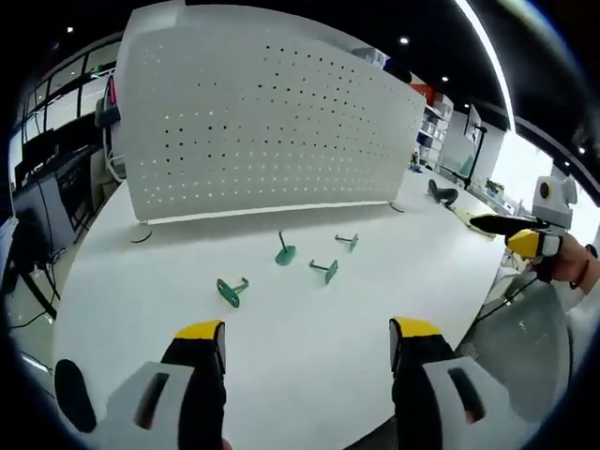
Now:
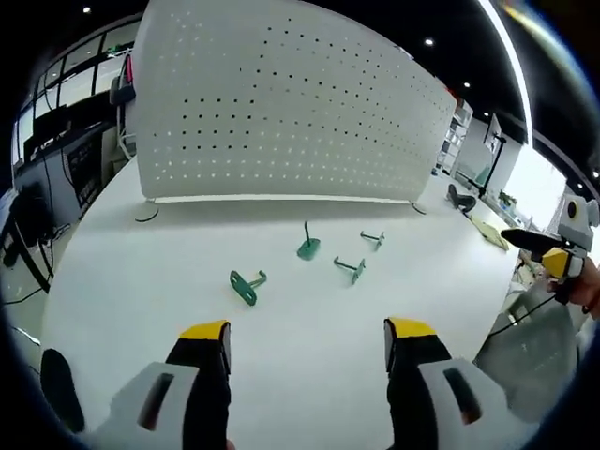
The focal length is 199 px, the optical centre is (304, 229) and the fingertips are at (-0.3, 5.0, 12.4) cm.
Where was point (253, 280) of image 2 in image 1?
[236, 286]
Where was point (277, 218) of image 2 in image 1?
[256, 230]
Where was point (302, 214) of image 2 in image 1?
[279, 224]
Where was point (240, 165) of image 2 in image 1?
[220, 184]
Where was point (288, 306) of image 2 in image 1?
[268, 306]
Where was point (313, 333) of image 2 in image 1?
[292, 329]
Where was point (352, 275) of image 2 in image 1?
[325, 275]
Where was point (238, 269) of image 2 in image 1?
[223, 277]
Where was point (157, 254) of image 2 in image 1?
[152, 270]
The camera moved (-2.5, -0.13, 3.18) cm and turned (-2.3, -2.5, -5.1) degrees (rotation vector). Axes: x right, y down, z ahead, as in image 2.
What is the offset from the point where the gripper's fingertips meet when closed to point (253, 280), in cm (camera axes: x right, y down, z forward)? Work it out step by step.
Same point in image 1: (236, 286)
Lens distortion: too large to triangulate
Depth ≈ 22.6 cm
Right of the camera ≈ -6.1 cm
Down from the camera ≈ 6.0 cm
Offset = (right, down, depth) - fingertips = (-6.1, 6.0, 22.6) - (-0.3, 5.0, 12.4) = (-5.8, 1.0, 10.2) cm
If I closed now, would that point be between the fingertips? no
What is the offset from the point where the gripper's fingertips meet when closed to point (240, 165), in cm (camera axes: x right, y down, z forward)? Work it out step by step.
Same point in image 1: (220, 184)
Lens distortion: small
Without the rotation = (220, 184) rotated by (2.3, 2.5, 5.1) degrees = (234, 169)
Disparity in x = 234 - 240 = -6 px, too small to triangulate
Depth ≈ 31.4 cm
Right of the camera ≈ -10.9 cm
Down from the camera ≈ -10.9 cm
Offset = (right, down, depth) - fingertips = (-10.9, -10.9, 31.4) - (-0.3, 5.0, 12.4) = (-10.6, -15.9, 19.0) cm
If I closed now, would that point be between the fingertips? no
